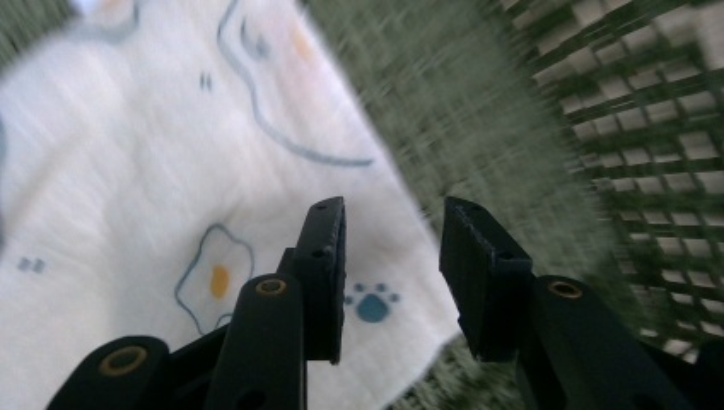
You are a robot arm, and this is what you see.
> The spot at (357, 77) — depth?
14.2 centimetres
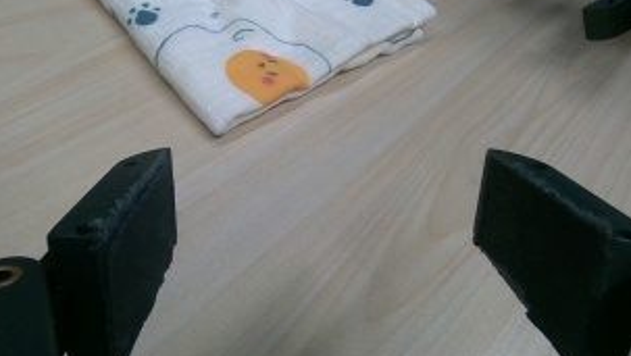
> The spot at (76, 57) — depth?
18.8 centimetres
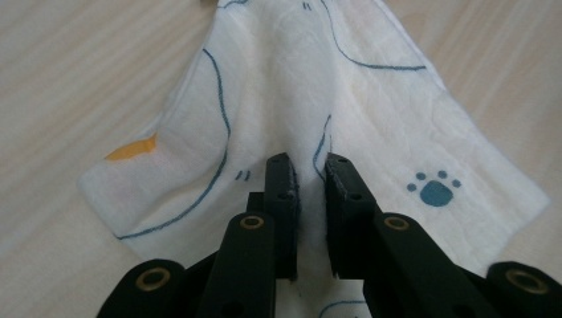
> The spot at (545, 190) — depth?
12.3 centimetres
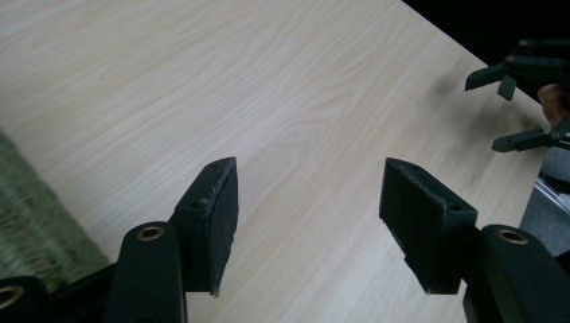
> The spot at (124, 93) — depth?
27.7 centimetres
